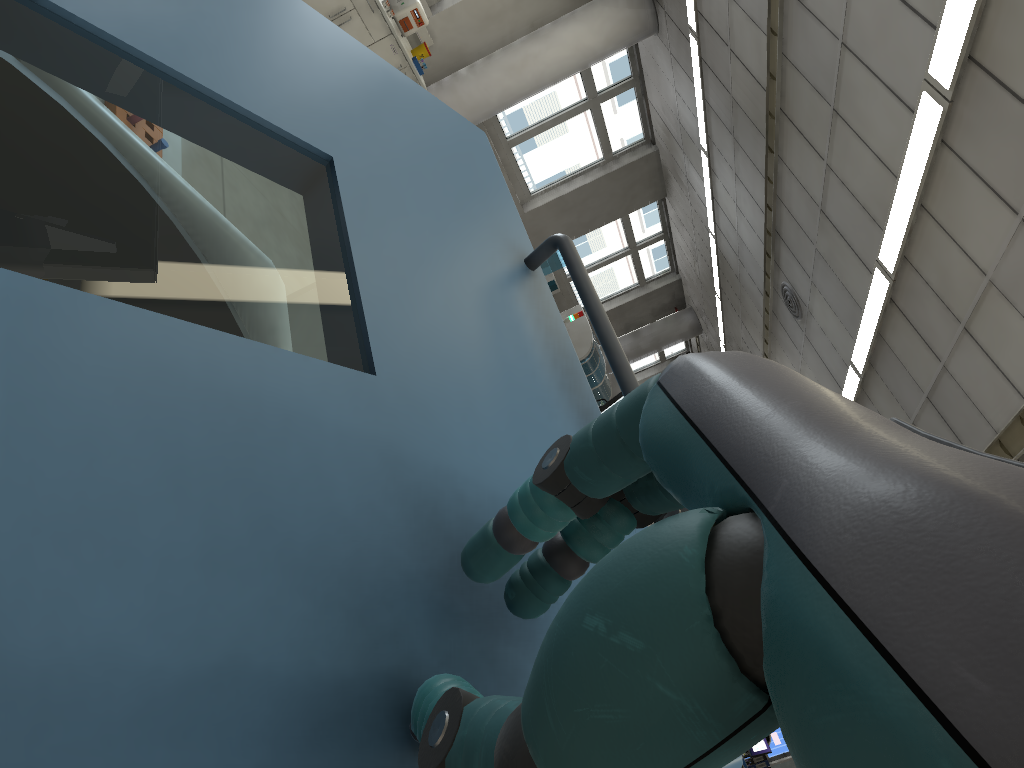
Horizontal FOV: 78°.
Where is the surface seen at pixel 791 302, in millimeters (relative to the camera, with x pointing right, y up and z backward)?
(2334, 681, -5315)

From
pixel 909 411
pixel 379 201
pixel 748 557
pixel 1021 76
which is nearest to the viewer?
pixel 748 557

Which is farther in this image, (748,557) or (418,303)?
(418,303)

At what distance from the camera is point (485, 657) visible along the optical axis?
0.596ft

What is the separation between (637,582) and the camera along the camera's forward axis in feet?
0.270

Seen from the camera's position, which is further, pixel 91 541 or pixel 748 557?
pixel 91 541

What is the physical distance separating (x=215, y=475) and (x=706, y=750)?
0.123 m

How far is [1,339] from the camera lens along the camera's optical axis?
5.33 inches

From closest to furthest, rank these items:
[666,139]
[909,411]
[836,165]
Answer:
1. [836,165]
2. [909,411]
3. [666,139]

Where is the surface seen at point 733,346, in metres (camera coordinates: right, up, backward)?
(2.935, 0.497, -8.433)

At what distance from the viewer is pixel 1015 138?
88.76 inches

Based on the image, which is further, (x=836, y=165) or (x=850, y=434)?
(x=836, y=165)

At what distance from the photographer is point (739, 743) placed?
3.10 inches

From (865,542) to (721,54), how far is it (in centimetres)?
529.2

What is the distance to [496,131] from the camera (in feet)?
23.329

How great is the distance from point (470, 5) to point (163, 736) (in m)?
6.643

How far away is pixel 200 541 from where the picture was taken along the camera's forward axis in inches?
5.58

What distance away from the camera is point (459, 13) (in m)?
5.792

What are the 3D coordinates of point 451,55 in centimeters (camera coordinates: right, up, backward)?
(-57.9, 314.4, -609.2)

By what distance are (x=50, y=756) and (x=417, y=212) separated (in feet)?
0.824

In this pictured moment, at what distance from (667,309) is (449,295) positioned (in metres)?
10.799

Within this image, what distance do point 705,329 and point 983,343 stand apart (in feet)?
23.145

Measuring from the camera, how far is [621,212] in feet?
27.829
